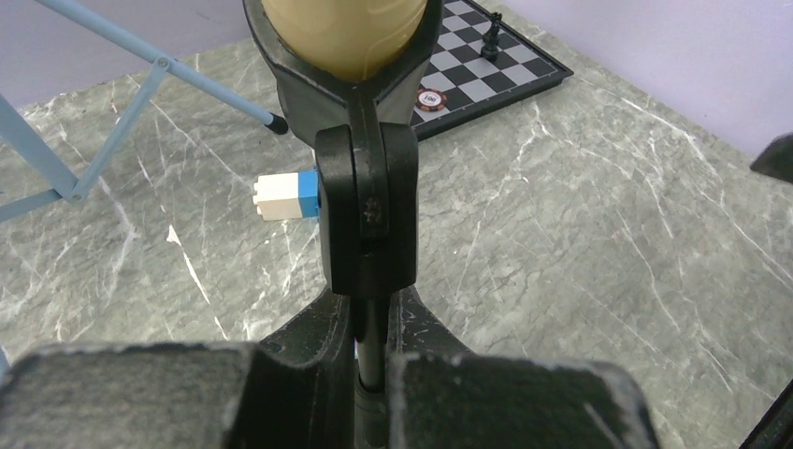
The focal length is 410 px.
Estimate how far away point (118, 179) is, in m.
0.422
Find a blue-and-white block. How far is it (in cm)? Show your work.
Location: (284, 192)
Endpoints: (284, 174), (288, 218)
Size in pixels = √((288 - 284)² + (218 - 174)²) = 44 px
Actual size ≈ 4.2 cm
Distance from the camera = focal length × actual size / size in pixels = 410 × 4.2 / 44 = 39.1 cm
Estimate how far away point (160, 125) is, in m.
0.472
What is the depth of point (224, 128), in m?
0.473
